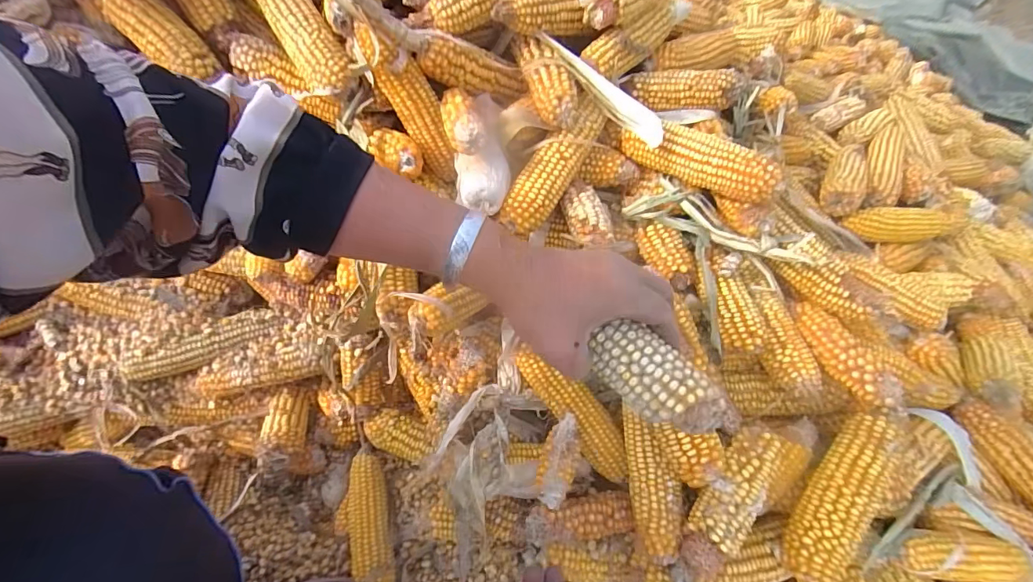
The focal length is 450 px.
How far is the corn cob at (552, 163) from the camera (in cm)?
45.5
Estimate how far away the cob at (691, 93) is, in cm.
51.1
